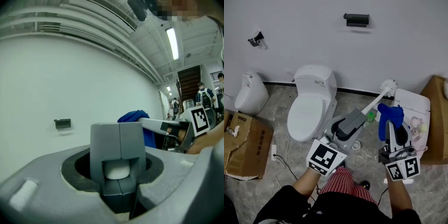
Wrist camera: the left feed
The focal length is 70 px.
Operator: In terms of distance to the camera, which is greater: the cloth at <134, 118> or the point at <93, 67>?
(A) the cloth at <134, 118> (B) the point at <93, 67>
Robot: (B)
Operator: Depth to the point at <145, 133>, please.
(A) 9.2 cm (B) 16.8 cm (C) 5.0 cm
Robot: (B)
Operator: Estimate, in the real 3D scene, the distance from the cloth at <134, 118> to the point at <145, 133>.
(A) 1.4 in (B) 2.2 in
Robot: (B)
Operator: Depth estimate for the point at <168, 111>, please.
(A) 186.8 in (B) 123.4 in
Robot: (A)
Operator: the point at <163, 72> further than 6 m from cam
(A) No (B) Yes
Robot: (A)
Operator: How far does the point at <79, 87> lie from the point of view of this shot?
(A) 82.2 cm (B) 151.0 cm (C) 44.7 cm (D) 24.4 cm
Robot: (A)
